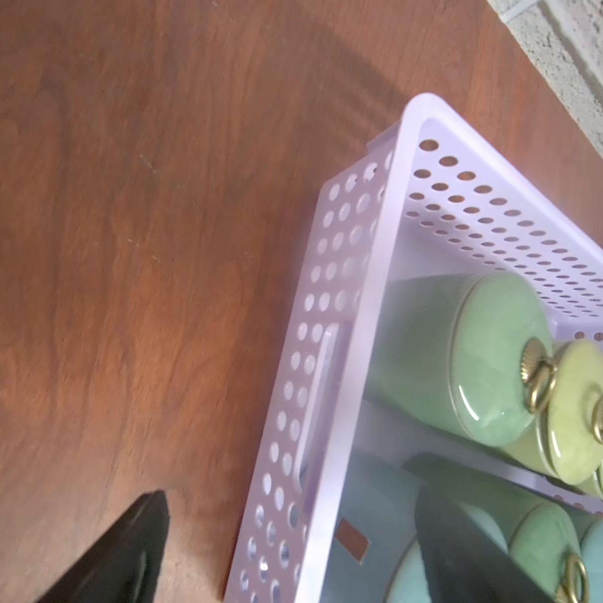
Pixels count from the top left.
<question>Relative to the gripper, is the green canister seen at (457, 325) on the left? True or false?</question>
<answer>false</answer>
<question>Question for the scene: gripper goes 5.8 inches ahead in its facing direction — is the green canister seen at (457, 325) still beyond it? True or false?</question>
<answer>false</answer>
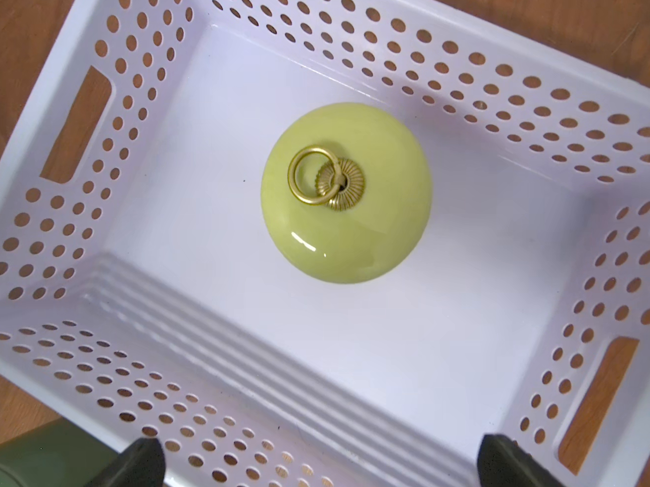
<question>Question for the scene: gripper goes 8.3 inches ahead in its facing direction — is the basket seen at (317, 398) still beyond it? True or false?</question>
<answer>false</answer>
